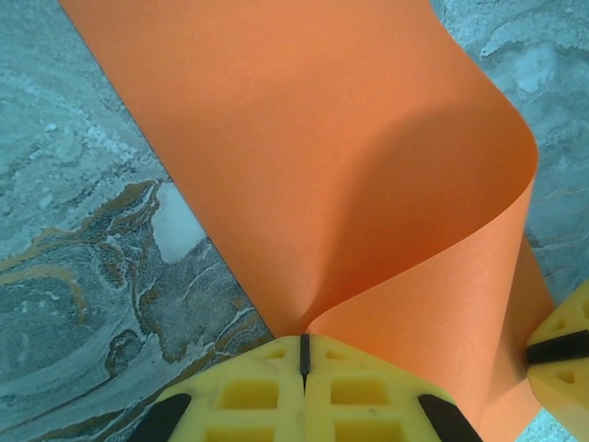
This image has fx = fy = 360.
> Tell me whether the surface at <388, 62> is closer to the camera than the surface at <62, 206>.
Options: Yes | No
No
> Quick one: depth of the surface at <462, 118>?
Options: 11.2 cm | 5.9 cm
11.2 cm
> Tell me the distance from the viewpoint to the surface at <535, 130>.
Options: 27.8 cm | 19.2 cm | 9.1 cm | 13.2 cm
13.2 cm
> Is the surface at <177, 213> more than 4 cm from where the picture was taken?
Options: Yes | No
Yes
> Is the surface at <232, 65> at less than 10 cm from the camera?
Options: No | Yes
Yes
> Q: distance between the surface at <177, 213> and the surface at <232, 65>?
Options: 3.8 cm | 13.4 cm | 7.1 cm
3.8 cm
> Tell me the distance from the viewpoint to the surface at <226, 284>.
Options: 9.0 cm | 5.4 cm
9.0 cm
